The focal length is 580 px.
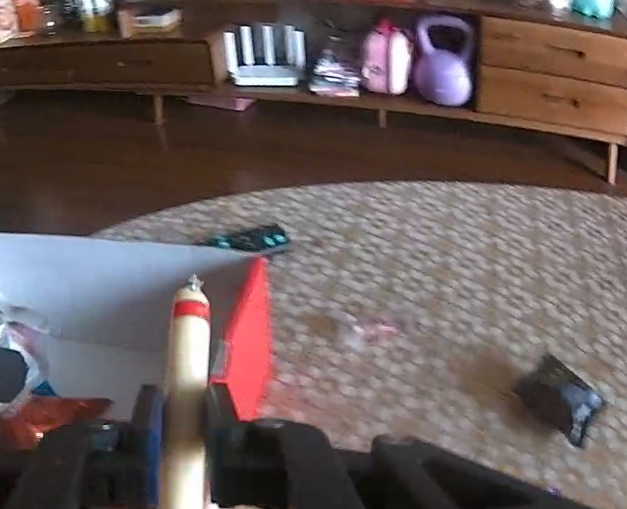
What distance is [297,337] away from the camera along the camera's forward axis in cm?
48.5

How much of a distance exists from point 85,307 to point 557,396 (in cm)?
37.5

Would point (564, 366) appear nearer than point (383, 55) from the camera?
Yes

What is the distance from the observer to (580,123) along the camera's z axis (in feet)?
5.259

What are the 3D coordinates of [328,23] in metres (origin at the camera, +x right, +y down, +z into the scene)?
(0.074, -0.767, 1.852)

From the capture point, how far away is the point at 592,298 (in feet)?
1.705

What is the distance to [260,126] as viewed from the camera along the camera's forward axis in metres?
2.024

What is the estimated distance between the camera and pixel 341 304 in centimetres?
51.7

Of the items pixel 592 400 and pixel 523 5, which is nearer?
pixel 592 400

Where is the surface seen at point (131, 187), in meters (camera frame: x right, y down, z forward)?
(-0.550, -0.206, 1.712)

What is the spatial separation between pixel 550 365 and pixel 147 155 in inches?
66.33

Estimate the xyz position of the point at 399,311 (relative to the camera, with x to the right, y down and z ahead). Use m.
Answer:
(0.077, 0.049, 0.510)

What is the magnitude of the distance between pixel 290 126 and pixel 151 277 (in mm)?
1655

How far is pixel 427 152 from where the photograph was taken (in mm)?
1822

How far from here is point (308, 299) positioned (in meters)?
0.525

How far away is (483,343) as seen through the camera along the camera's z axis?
0.477 meters

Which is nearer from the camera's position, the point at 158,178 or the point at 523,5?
the point at 523,5

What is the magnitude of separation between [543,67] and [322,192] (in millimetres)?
1187

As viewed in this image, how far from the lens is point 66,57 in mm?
1938

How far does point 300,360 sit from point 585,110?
147.6 cm

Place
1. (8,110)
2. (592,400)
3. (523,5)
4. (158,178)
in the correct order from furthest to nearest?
(8,110)
(158,178)
(523,5)
(592,400)

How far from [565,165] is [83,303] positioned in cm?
167.8

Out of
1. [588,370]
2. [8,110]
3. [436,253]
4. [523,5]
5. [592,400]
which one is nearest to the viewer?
[592,400]
